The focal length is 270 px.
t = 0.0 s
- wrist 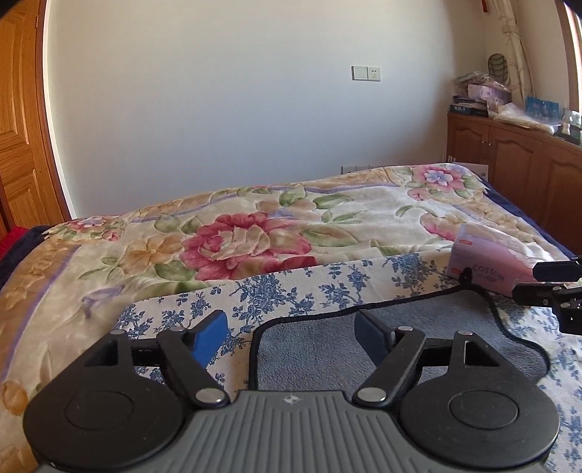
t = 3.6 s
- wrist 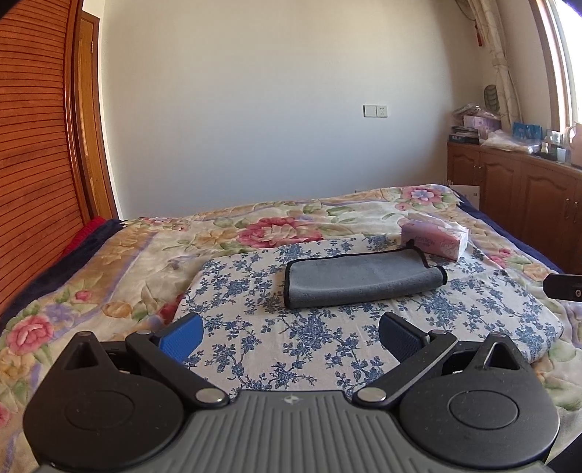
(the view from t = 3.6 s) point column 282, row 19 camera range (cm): 140.7
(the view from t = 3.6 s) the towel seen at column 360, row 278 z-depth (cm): 50.4
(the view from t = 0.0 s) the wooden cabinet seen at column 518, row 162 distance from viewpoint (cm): 96.6
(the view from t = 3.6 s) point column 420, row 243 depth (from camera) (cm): 59.7
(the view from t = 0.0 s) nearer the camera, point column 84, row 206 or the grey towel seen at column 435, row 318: grey towel seen at column 435, row 318
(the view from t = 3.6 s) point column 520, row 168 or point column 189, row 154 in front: point column 520, row 168
